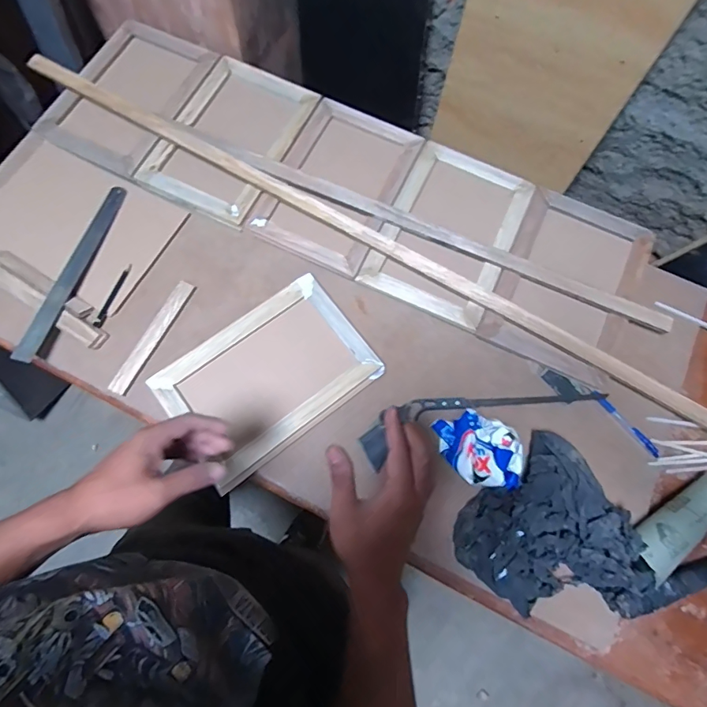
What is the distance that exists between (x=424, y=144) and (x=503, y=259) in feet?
0.857

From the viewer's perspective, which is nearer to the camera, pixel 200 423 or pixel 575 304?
pixel 200 423

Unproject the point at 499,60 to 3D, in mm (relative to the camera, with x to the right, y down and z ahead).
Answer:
(276, -552, 845)

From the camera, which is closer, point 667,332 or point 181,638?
point 181,638

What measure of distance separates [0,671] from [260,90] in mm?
887

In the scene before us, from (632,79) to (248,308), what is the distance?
0.758 meters

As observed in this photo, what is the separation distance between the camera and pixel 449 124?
1.002 m

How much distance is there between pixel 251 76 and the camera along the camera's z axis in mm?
836

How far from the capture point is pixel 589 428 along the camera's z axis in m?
0.673

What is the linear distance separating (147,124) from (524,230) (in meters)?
0.669

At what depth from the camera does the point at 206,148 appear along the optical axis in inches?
30.11

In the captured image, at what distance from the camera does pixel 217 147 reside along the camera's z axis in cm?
76.5

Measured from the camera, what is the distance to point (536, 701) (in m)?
1.221

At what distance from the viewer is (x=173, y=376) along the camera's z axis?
67.5 centimetres

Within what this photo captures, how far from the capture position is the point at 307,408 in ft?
2.179

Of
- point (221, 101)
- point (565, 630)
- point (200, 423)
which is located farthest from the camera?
point (221, 101)

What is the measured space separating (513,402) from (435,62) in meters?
0.749

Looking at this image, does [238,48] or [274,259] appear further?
[238,48]

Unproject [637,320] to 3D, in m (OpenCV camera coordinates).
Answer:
(0.448, -0.052, 0.709)

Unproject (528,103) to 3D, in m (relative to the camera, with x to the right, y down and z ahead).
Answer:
(0.348, -0.497, 0.893)

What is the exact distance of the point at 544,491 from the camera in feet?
2.000

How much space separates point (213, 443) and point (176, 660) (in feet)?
0.726

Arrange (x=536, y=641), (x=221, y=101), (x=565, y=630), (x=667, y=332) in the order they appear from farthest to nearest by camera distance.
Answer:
(x=536, y=641), (x=221, y=101), (x=667, y=332), (x=565, y=630)
